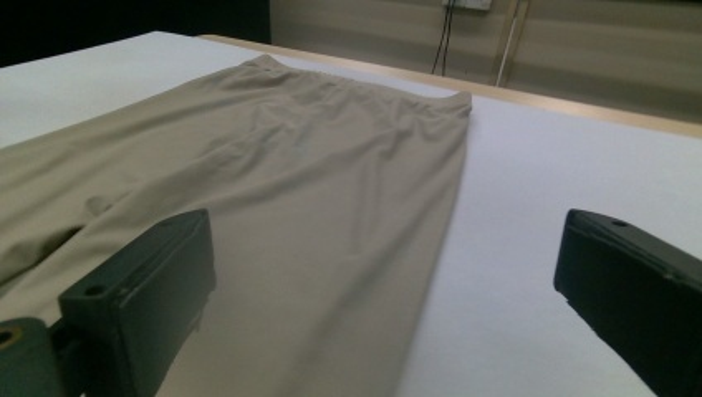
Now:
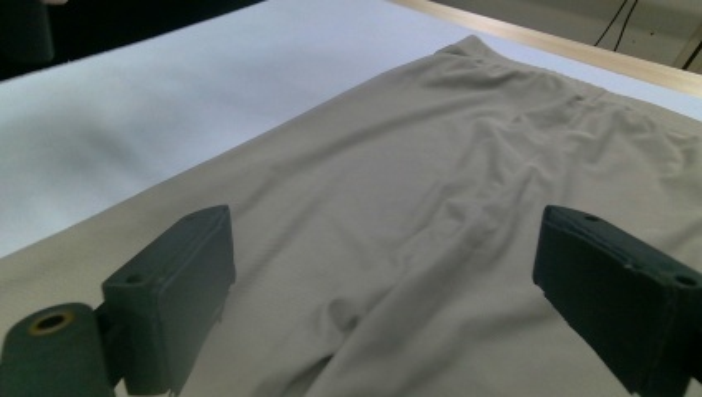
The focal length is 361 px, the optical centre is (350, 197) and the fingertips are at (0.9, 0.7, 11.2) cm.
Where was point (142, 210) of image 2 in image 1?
out of view
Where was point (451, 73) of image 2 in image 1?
[242, 78]
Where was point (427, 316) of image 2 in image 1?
[171, 204]
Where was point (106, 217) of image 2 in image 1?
out of view
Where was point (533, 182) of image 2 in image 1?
[282, 131]
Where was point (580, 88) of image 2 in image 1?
[335, 79]
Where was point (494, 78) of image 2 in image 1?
[274, 78]
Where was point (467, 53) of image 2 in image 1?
[259, 65]
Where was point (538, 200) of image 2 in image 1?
[283, 140]
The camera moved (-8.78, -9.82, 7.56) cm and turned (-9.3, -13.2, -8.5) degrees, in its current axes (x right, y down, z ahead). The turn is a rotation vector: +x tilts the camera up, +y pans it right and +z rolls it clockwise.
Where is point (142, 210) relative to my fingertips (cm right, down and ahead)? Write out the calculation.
Same point in image 1: out of view, so can't triangulate
Depth by eye ≈ 21.7 cm
Right of the camera = (x - centre x) × depth / focal length = (142 - 350) × 21.7 / 361 = -12.5 cm
Down from the camera = (y - centre y) × depth / focal length = (210 - 197) × 21.7 / 361 = 0.8 cm
From the fingertips = (right, down, depth) - fingertips = (-12.5, 0.8, 21.7) - (0.9, 0.7, 11.2) = (-13.4, 0.1, 10.5) cm
Is that point where the fingertips would close? no
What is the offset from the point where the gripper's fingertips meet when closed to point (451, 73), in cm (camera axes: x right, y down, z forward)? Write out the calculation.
Same point in image 1: (242, 78)
Lens distortion: small
Corrected for the turn = (242, 78) rotated by (9.3, 13.2, 8.5) degrees = (347, 5)
Disparity in x = 347 - 451 = -104 px
Pixels from centre = 347 - 350 = -3 px
Depth = (focal length × move right - pixels from centre × move ahead) / disparity = (361 × (-8.78) - (-3) × 7.56) / (-104) = (-3169.58 - (-22.68)) / (-104) = -3146.9 / (-104) = 30.3 cm
Right of the camera = (x - centre x) × depth / focal length = (451 - 350) × 30.3 / 361 = 8.5 cm
Down from the camera = (y - centre y) × depth / focal length = (73 - 197) × 30.3 / 361 = -10.4 cm
From the fingertips = (right, down, depth) - fingertips = (8.5, -10.4, 30.3) - (0.9, 0.7, 11.2) = (7.6, -11.1, 19.1) cm
Is that point where the fingertips would close? no
